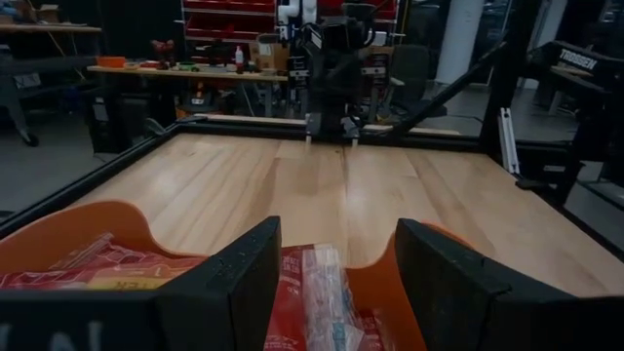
depth of pixel (79, 97) relative to pixel (463, 187), how much more
a) 231 centimeters
b) 62 centimeters
c) 120 centimeters
d) 32 centimeters
Answer:
a
Determine the distance from pixel (304, 283) to pixel (484, 67).
a) 67 centimeters
b) 42 centimeters
Answer:
a
Is pixel (304, 283) at less than 28 centimeters from the camera?
a) Yes
b) No
Answer:
a
Quick check: how far is pixel (463, 187) from pixel (252, 41)?
a) 336 centimeters
b) 173 centimeters
c) 46 centimeters
d) 89 centimeters
Answer:
a
how far apart pixel (303, 259) and pixel (596, 68)
a) 24 centimeters
b) 44 centimeters
c) 81 centimeters
Answer:
c
For pixel (596, 68) and pixel (303, 259), whose distance to the camera is larger?
a) pixel (596, 68)
b) pixel (303, 259)
Answer:
a
